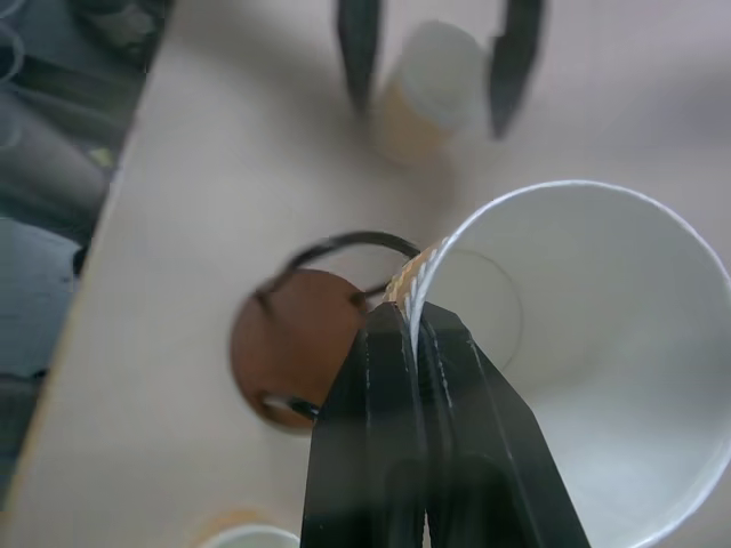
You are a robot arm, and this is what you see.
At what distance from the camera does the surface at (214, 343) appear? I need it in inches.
I'd say 11.0 inches.
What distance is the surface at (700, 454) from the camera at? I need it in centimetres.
Looks like 8.5 centimetres.
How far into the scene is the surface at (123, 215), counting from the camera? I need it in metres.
I'd estimate 0.277 metres.
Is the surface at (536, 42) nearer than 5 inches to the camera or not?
nope
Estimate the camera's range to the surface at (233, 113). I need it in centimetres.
About 31.9 centimetres.
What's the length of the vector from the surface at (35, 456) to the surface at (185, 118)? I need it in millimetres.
About 221 millimetres apart.
